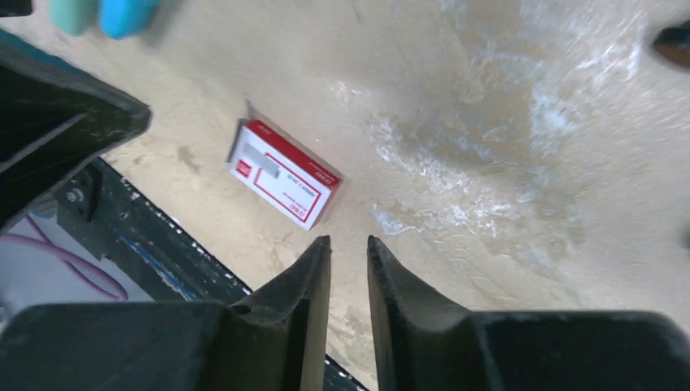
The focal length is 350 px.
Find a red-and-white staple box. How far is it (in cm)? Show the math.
Pixel: (284, 173)
Edges: (260, 196), (297, 145)
Apparent size = sqrt((297 - 260)^2 + (196 - 145)^2) = 63 px
True size ≈ 4.1 cm
Depth = focal length * true size / apparent size = 350 * 4.1 / 63 = 22.8 cm
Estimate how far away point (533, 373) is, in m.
0.031
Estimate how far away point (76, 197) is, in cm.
33.3
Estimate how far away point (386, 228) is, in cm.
21.9
